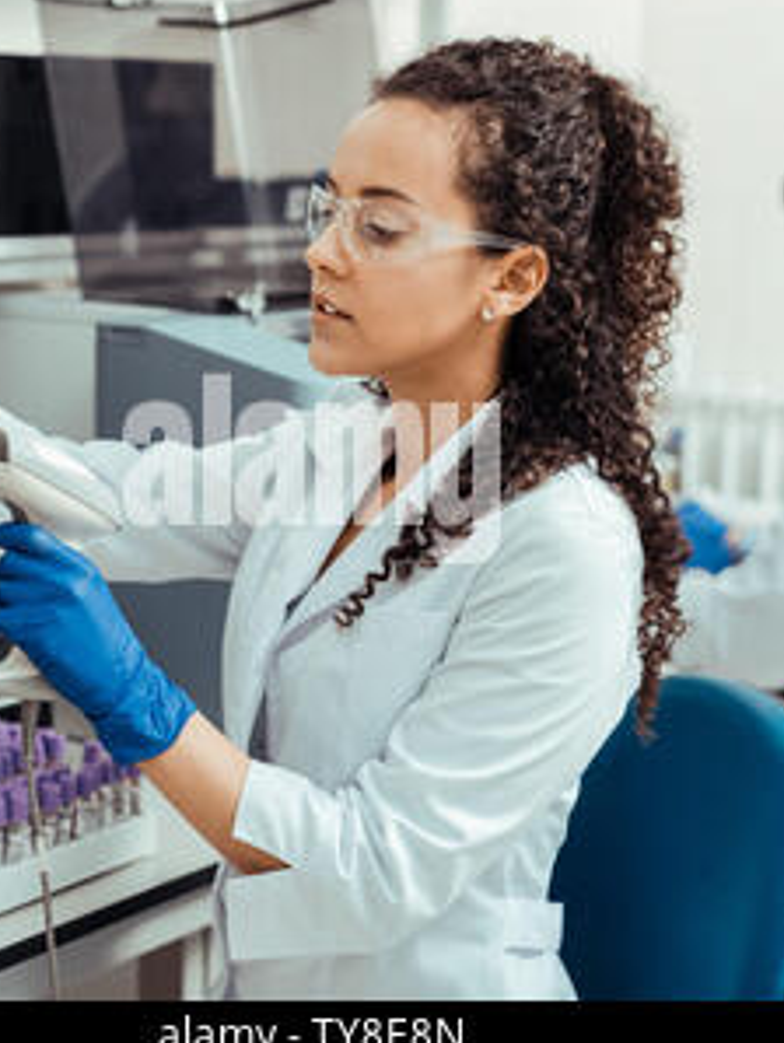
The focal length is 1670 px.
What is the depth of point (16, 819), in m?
1.349
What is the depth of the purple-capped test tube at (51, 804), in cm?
137.1
